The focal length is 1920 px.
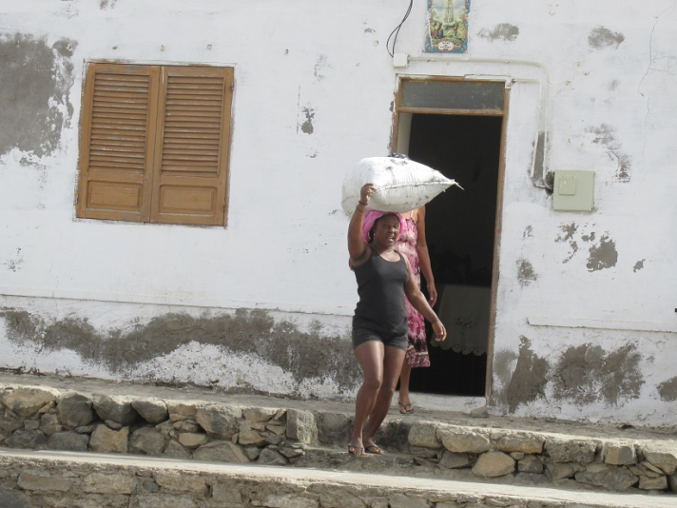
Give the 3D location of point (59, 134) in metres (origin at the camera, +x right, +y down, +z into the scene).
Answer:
(-2.16, -0.92, 14.90)

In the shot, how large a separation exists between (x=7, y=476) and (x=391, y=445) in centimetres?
249

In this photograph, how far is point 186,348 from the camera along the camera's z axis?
1449cm

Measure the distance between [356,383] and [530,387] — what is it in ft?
4.24

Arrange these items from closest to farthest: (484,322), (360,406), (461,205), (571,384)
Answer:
1. (360,406)
2. (571,384)
3. (484,322)
4. (461,205)

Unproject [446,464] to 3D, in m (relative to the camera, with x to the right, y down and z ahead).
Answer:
(0.68, 1.33, 12.12)

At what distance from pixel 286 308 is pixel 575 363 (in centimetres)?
220

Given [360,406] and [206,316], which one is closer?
[360,406]

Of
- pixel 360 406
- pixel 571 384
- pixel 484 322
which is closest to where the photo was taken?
pixel 360 406

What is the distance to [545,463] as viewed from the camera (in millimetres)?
11957

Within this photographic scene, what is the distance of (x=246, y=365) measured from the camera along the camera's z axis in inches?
567

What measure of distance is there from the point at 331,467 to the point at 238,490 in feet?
2.67

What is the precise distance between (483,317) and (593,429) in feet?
10.3

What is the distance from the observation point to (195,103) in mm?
14617

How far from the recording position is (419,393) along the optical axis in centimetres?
1417

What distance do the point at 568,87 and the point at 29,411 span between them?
176 inches

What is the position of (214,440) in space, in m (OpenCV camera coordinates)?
(-0.82, 1.23, 12.65)

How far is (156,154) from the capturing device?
14.7 m

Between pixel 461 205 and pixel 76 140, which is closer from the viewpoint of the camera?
pixel 76 140

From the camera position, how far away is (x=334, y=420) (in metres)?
12.8

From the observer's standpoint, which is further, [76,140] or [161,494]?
[76,140]

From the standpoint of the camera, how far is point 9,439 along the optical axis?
13.2 metres

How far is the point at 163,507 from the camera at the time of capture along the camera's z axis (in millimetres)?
11694
